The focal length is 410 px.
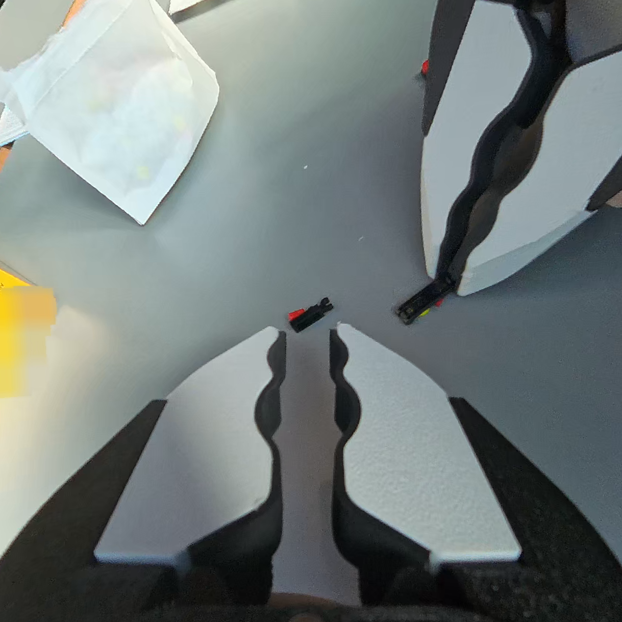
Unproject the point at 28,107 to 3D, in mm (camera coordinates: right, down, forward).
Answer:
(-144, -101, 224)

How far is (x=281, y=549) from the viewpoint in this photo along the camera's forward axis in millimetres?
157

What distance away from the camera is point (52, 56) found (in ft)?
0.738

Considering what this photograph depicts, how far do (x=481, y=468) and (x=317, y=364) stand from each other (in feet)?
0.393

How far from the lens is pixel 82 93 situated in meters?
0.239

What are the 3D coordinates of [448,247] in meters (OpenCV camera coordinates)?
(0.056, -0.024, 0.173)

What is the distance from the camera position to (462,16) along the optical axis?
0.147 metres

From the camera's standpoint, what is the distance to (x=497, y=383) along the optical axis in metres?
0.160

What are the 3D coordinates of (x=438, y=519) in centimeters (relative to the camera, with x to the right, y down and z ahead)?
(2.1, 3.5, 6.4)

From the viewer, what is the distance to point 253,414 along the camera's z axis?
8.8 centimetres

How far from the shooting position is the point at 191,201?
0.904ft

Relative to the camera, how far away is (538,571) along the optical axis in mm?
56

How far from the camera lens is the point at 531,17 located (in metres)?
0.139
